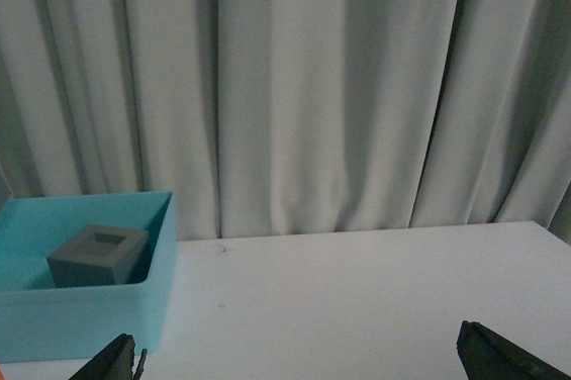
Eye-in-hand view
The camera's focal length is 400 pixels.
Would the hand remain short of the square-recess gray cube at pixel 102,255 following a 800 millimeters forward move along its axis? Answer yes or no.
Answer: no
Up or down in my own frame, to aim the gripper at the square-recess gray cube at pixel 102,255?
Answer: down
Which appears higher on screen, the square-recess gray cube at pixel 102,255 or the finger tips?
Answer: the square-recess gray cube at pixel 102,255
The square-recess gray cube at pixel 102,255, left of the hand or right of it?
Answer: left
